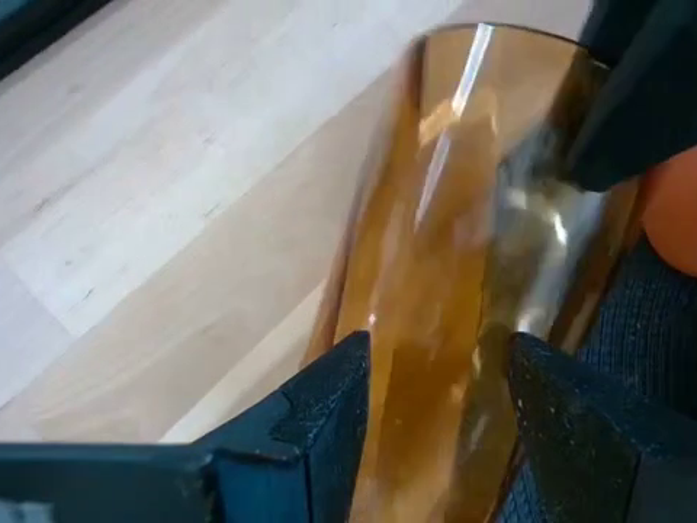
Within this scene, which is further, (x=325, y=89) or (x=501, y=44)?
(x=325, y=89)

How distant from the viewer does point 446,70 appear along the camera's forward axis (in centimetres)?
10.9

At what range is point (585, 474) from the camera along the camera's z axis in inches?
2.65

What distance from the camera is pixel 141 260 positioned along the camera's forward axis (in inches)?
7.35

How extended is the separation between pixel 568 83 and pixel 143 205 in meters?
0.157

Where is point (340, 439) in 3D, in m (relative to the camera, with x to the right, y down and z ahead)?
(-0.001, 0.028, 0.074)

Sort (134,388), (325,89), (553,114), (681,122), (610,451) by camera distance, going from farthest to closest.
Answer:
(325,89) > (134,388) > (553,114) > (681,122) > (610,451)

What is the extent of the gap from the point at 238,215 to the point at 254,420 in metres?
0.133

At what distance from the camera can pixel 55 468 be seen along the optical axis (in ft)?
0.124

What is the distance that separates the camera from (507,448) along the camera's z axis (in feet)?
0.361

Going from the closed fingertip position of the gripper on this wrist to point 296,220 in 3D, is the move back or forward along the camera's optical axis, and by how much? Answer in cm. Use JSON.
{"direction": "forward", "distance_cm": 8.1}

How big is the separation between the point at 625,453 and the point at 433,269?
0.188ft

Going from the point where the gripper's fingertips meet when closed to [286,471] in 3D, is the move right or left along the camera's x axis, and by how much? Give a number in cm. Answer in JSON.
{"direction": "left", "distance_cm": 2.8}

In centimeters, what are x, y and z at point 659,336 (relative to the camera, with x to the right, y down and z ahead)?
(12.5, 3.0, 17.5)

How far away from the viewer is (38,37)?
200 millimetres

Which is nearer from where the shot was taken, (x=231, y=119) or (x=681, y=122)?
(x=681, y=122)

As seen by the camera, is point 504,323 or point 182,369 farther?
point 182,369

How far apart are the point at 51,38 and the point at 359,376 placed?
202 millimetres

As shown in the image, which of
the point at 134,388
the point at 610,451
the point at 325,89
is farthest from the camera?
the point at 325,89

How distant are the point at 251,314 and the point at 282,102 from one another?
88mm

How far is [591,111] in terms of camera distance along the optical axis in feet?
0.325

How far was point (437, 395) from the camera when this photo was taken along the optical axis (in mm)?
108

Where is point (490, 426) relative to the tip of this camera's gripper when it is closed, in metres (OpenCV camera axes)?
(0.013, 0.019, 0.001)

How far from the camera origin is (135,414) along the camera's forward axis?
0.580 feet

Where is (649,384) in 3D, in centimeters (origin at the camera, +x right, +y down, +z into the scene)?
(11.8, 4.8, 17.1)

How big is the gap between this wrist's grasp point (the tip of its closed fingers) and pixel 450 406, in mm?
14
